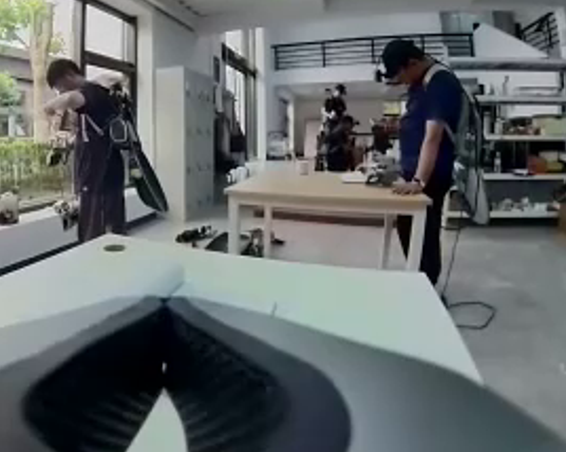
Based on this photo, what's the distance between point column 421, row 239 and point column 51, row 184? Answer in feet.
9.7 ft
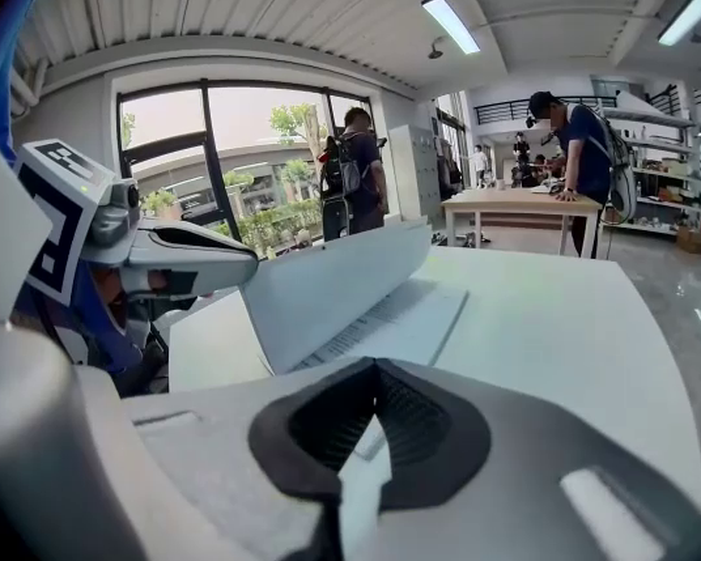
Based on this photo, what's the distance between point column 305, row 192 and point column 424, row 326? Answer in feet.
8.9 ft
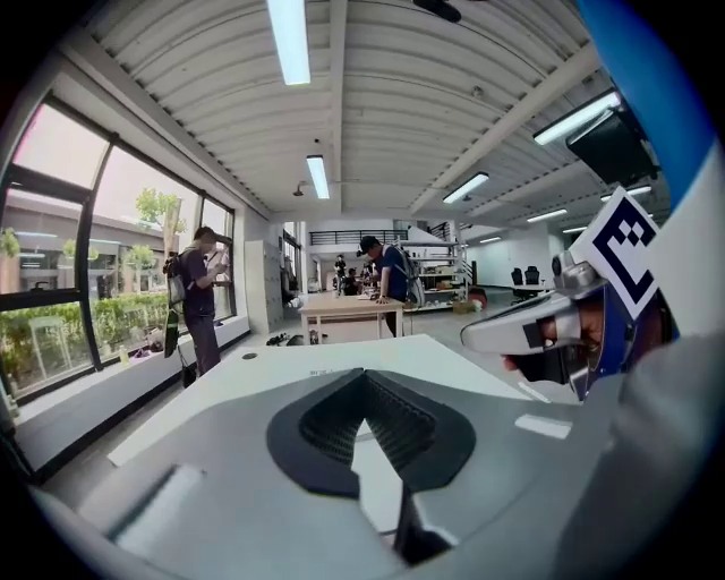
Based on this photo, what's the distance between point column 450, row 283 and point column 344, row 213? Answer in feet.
10.9 ft
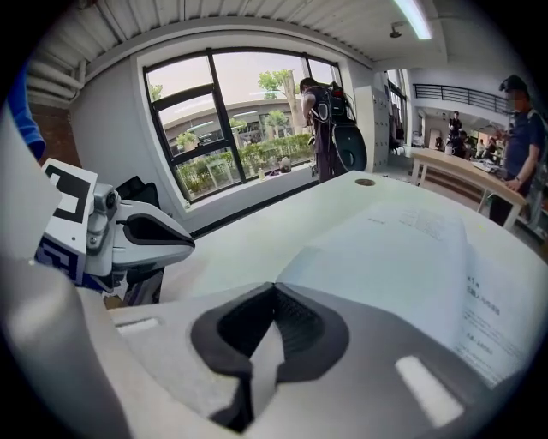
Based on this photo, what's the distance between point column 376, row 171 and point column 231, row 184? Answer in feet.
10.1 ft
